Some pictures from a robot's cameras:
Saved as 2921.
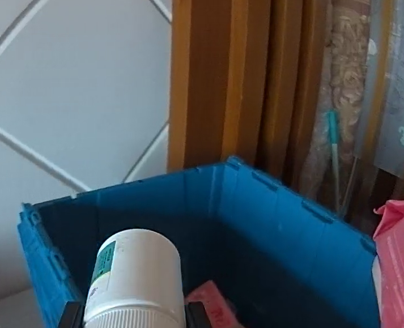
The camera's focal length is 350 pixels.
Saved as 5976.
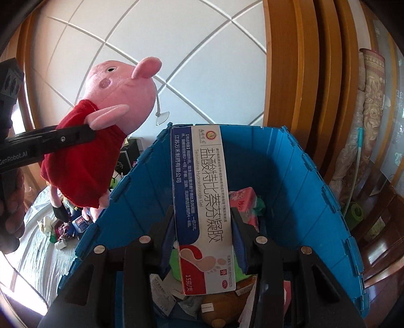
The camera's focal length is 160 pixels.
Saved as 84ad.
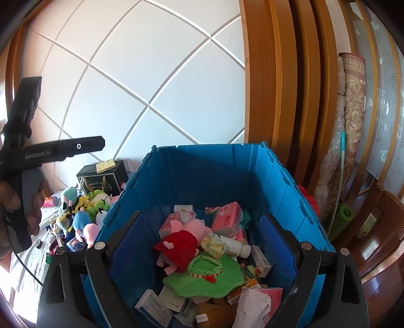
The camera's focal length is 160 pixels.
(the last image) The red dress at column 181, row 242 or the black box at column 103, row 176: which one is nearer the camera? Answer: the red dress
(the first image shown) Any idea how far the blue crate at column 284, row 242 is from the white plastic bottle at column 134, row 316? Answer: 52.7 centimetres
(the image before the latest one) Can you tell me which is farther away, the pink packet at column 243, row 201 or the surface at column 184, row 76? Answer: the surface at column 184, row 76
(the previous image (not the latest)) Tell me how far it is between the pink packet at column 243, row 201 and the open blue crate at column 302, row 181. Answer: 20.4 centimetres
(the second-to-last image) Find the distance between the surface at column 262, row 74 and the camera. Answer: 56.3 centimetres
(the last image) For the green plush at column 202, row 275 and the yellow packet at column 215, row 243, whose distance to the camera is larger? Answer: the yellow packet
